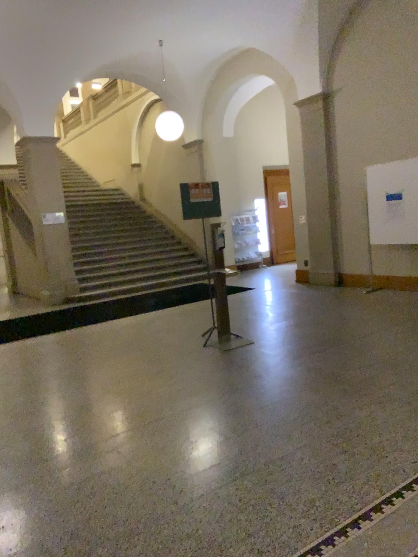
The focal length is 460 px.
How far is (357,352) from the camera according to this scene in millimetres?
4266

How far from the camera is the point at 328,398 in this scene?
3373 millimetres

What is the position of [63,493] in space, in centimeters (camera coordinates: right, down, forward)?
(-77, 118, 246)

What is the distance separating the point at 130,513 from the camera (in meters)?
2.24

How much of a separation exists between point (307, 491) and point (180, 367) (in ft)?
7.50

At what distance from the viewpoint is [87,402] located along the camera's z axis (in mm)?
3750

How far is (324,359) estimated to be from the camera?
4215mm

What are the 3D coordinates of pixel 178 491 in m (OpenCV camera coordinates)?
(-0.15, 1.13, 2.39)

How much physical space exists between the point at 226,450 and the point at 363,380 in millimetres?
1409

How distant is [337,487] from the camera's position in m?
2.29

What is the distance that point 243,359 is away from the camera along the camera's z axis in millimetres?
4484

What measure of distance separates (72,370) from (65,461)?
1946 mm

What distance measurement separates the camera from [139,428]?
10.4 ft

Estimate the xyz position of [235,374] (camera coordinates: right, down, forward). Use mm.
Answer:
(239, 899, 4098)

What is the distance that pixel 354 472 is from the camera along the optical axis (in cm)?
241

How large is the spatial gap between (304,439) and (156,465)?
89cm

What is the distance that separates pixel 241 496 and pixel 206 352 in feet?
8.37
